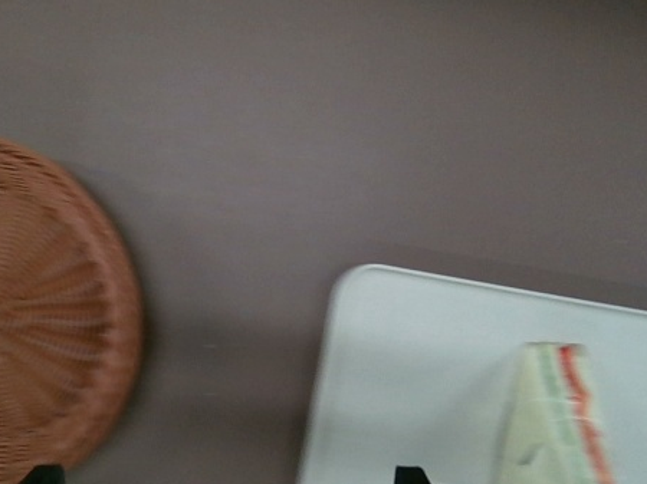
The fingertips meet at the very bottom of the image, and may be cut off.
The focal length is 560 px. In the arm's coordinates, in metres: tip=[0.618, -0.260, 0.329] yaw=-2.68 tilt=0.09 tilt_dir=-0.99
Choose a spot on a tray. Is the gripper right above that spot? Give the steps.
Tray: at (386, 417)
Going straight down, the gripper lands at: (264, 327)
Gap right in the image ≈ 0.106 m
Gap up in the image ≈ -0.082 m
Image right, in the arm's axes = (cos(yaw), sin(yaw)) = (cos(-2.68), sin(-2.68)) = (-0.895, -0.445)
Image up, in the arm's axes = (-sin(yaw), cos(yaw)) = (0.445, -0.895)
Move = gap right × image right + gap up × image up = 0.106 × (-0.895, -0.445) + (-0.082) × (0.445, -0.895) = (-0.131, 0.026) m
Goal = tip + move = (0.618, -0.260) + (-0.131, 0.026) = (0.487, -0.234) m
Length of the move = √((-0.131)² + 0.026²) = 0.134 m
Lined up (within 0.02 m)? 0.134 ≥ 0.02, so no
